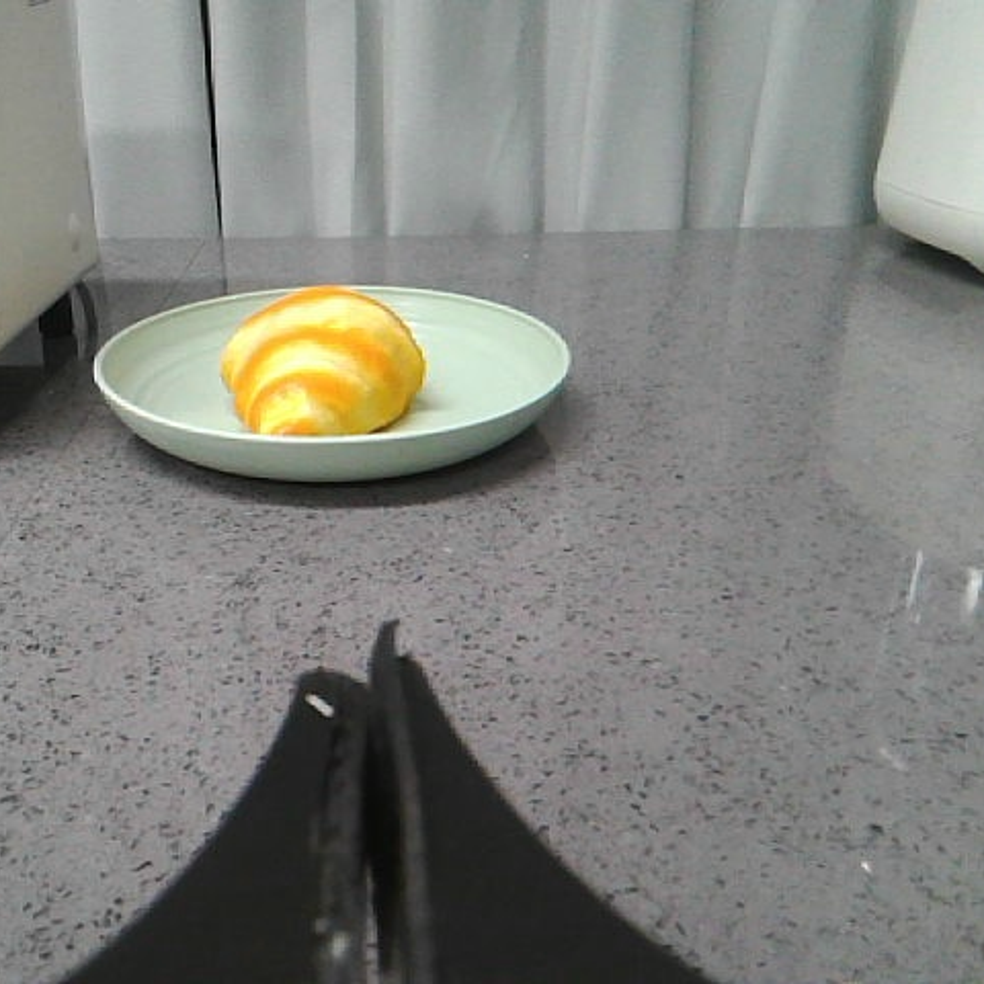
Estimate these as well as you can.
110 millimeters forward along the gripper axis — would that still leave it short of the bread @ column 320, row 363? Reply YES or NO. YES.
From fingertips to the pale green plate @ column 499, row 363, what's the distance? 0.354 meters.
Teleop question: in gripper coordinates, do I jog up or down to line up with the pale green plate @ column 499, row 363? Down.
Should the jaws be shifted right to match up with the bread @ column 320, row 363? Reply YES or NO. NO.
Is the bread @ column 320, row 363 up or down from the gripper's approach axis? Down.
